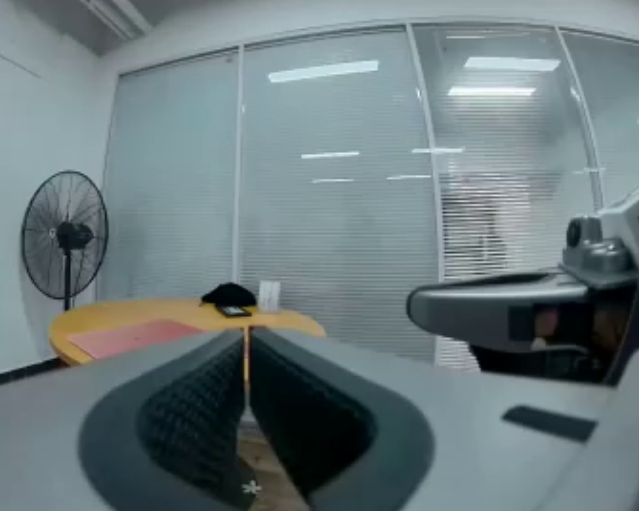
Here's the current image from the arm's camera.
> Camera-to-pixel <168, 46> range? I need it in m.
Roughly 1.48 metres.
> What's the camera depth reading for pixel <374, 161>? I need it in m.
Approximately 1.47 metres.
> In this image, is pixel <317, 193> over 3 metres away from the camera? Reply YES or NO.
NO.
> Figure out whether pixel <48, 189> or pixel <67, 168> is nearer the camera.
Pixel <48, 189>, it seems.
